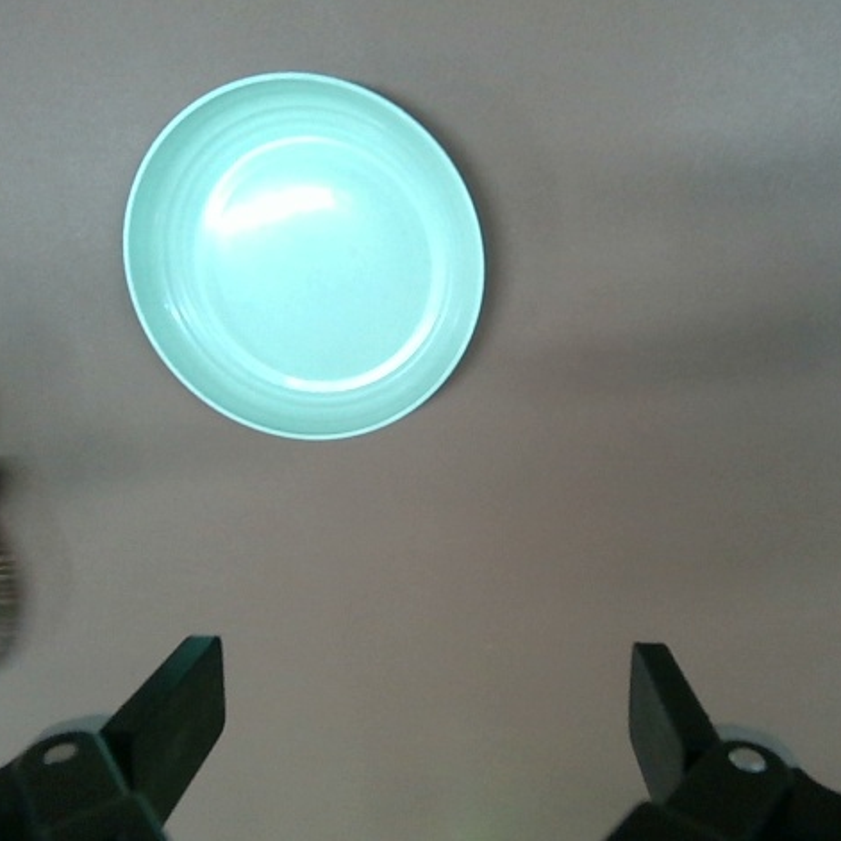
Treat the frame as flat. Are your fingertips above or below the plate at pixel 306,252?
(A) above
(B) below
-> B
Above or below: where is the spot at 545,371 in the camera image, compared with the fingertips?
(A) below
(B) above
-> B
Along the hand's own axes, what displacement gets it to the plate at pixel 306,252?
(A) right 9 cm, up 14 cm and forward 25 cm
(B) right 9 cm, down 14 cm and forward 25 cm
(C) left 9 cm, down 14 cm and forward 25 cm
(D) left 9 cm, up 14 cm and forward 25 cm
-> D
